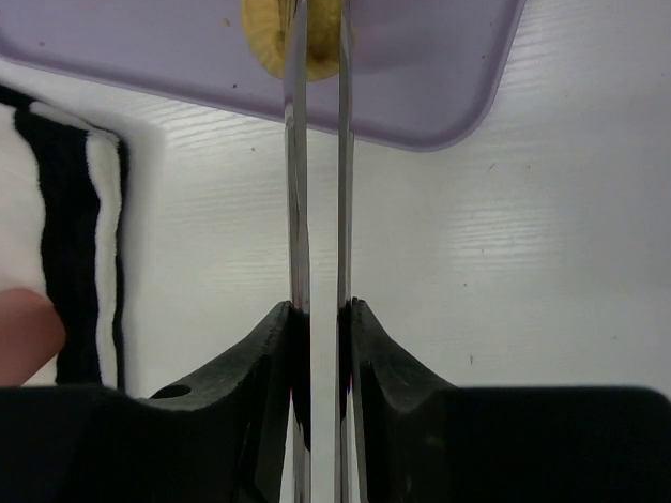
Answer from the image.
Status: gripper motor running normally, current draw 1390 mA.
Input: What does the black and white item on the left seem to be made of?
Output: It looks like it's made of soft, fuzzy fabric.
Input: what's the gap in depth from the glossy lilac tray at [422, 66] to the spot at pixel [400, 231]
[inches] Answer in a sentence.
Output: Behind the glossy lilac tray at [422, 66], at a greater camera distance, sits the spot at pixel [400, 231], by 1.4 inches.
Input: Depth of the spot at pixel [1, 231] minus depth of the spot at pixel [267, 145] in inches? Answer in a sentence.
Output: Along the depth axis, the spot at pixel [1, 231] lies beyond the spot at pixel [267, 145] by 2.5 inches.
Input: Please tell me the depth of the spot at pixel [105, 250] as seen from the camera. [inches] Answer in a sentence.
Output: The spot at pixel [105, 250] is at a depth of 10.7 inches.
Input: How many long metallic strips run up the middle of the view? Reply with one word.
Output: Two
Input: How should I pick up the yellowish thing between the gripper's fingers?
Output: Grip it gently and lift slowly.
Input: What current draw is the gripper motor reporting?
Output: 1390 mA
